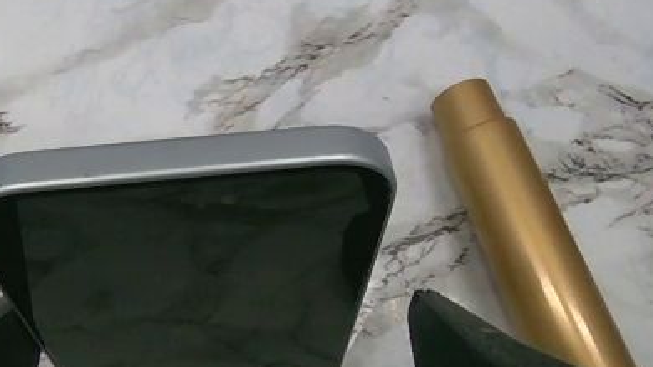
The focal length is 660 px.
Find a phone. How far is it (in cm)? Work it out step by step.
Position in the image: (186, 275)
Edge pixels: (15, 305), (368, 274)
Size in the image = √((368 − 15)² + (305 − 274)²) = 354 px
Physical size ≈ 7.0 cm
Depth = focal length × physical size ÷ size in the image = 660 × 7.0 ÷ 354 = 13.1 cm
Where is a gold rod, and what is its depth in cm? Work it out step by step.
Position in the image: (558, 310)
Edge pixels: (491, 269), (568, 231)
Size in the image = √((568 − 491)² + (269 − 231)²) = 86 px
Physical size ≈ 3.1 cm
Depth = focal length × physical size ÷ size in the image = 660 × 3.1 ÷ 86 = 23.8 cm
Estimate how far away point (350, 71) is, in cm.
28.9
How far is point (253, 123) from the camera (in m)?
0.281
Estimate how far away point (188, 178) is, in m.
0.099
